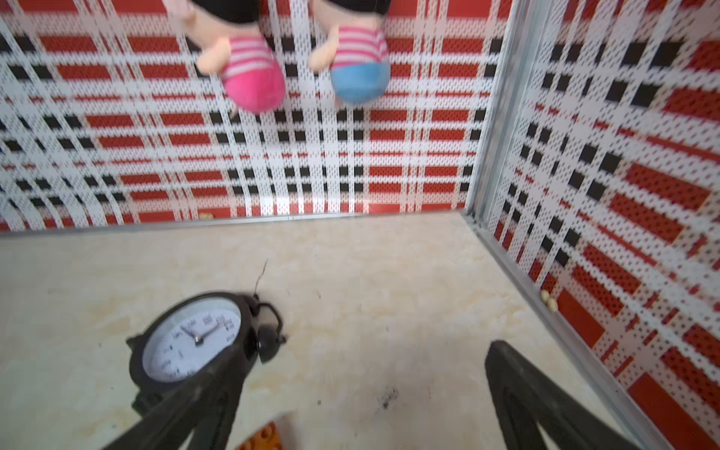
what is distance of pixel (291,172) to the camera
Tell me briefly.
Its depth is about 51.7cm.
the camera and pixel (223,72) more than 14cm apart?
yep
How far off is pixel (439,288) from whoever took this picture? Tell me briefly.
Looks like 35.5cm.
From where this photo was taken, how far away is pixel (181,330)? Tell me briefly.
Close to 26.9cm.
